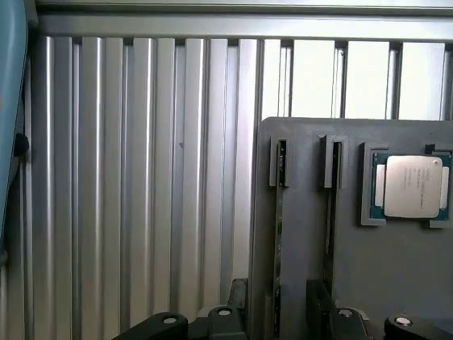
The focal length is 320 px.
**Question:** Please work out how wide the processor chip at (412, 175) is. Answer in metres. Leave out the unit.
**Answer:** 0.038

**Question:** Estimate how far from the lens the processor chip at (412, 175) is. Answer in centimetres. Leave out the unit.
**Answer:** 21.4

